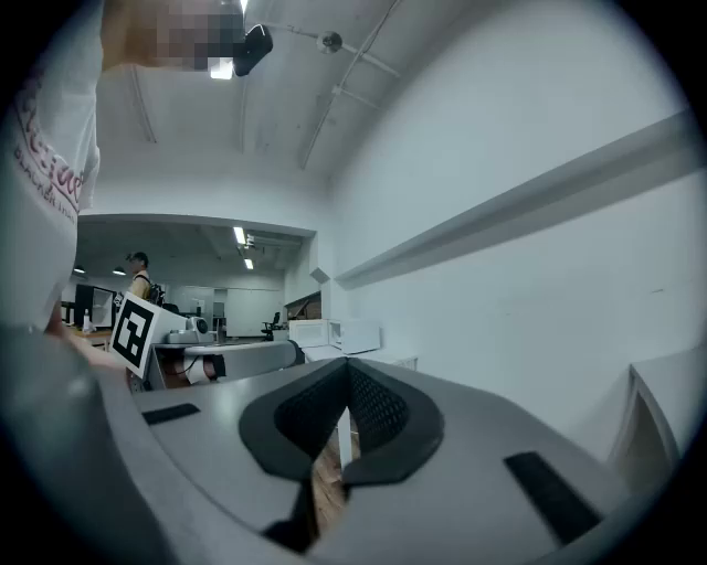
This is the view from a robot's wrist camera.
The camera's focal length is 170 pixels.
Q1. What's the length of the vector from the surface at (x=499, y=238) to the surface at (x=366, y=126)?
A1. 1.79 meters.

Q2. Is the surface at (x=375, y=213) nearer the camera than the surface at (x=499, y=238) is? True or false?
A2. False.

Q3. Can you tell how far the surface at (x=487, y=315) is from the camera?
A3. 0.66 meters.

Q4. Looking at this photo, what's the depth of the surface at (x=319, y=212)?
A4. 2.20 meters.

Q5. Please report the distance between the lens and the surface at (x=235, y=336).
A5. 4.70 meters.

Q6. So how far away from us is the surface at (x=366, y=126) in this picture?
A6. 1.45 meters.

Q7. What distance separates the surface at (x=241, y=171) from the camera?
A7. 1.76 meters.

